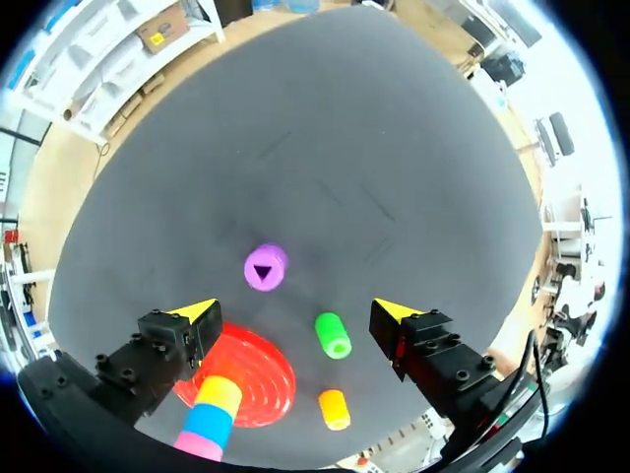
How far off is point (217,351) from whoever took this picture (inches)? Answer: Its depth is about 7.2 inches.
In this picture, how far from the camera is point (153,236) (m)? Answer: I'd estimate 0.200 metres.
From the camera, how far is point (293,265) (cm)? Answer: Its depth is about 21.0 centimetres.
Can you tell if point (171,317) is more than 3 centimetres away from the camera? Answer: yes
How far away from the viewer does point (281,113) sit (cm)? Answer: Depth: 21.3 centimetres.
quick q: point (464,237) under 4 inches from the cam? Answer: no
